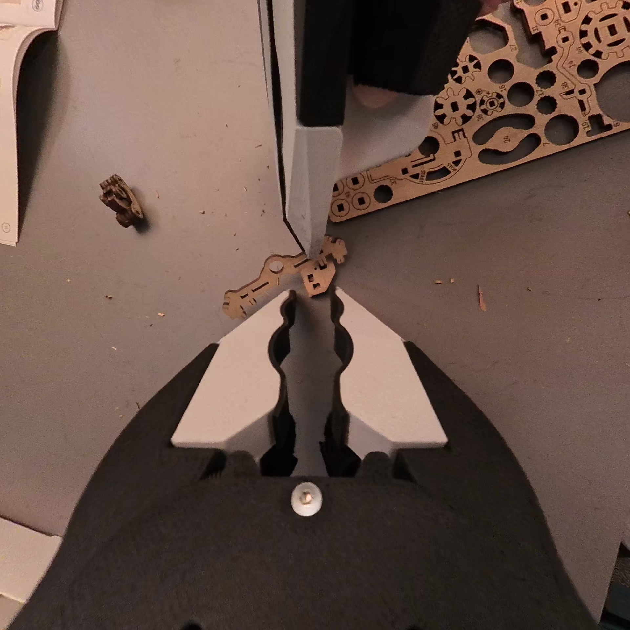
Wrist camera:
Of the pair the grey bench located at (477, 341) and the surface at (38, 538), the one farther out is the surface at (38, 538).
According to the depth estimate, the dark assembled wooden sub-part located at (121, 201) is 16 centimetres from the camera.
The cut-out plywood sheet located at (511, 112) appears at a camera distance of 14 centimetres.
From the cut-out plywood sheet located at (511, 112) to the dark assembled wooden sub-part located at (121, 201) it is 23 centimetres.
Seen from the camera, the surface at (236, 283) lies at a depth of 16 centimetres.
